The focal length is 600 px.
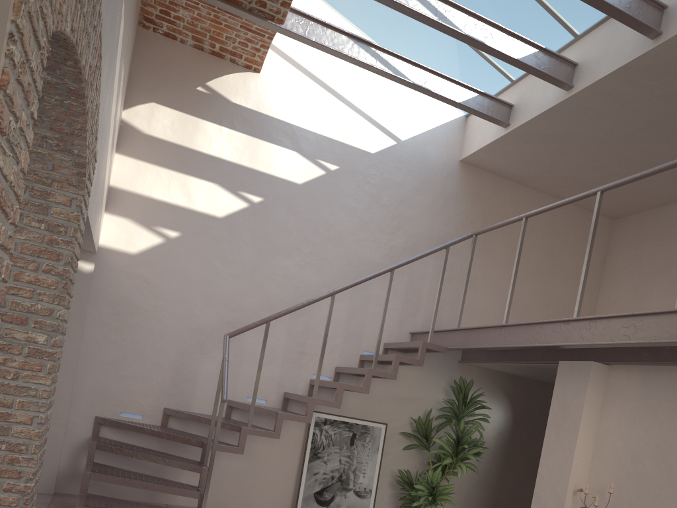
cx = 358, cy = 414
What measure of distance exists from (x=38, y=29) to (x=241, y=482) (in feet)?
16.3

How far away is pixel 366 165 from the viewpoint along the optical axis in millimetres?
6423

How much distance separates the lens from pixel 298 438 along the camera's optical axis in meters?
6.40

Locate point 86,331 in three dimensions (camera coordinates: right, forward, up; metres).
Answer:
(-2.52, 5.56, 0.76)

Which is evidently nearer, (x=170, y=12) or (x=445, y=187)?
(x=170, y=12)

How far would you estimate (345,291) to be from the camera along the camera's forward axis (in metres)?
6.45

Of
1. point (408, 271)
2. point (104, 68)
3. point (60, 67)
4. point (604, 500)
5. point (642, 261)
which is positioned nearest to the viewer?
point (60, 67)

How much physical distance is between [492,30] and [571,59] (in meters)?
0.78

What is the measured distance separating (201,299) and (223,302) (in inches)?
8.2

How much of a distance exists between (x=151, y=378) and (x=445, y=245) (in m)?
3.13

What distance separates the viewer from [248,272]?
606 cm

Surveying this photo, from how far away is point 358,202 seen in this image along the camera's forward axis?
21.1 feet

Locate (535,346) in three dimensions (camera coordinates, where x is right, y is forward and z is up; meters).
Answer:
(1.38, 4.67, 0.53)

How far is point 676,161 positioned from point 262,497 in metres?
4.65

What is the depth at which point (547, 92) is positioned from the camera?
17.9 ft

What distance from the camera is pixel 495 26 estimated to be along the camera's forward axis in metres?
4.81

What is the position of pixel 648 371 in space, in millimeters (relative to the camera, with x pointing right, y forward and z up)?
(2199, 4552, 325)

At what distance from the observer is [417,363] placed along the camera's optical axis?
583cm

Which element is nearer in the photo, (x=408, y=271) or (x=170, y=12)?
(x=170, y=12)

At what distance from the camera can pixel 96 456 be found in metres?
5.68

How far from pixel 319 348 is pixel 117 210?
2334 mm

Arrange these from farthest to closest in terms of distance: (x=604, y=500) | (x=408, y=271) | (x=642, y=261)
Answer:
(x=642, y=261), (x=408, y=271), (x=604, y=500)

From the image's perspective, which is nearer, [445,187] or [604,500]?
[604,500]
